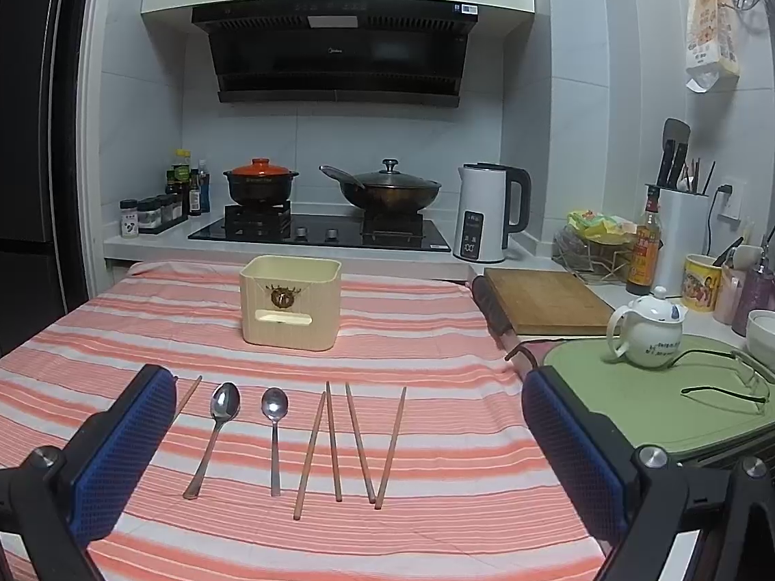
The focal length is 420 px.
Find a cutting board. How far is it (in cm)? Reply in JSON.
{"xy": [550, 304], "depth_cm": 70.2}
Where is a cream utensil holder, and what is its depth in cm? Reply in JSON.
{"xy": [287, 295], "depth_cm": 67.6}
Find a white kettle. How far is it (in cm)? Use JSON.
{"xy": [652, 326], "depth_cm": 44.7}
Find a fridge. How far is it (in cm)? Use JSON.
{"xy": [6, 152], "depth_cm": 101.0}
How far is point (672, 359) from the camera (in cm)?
46.4
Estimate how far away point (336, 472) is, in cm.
41.5
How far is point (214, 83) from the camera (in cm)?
154.8
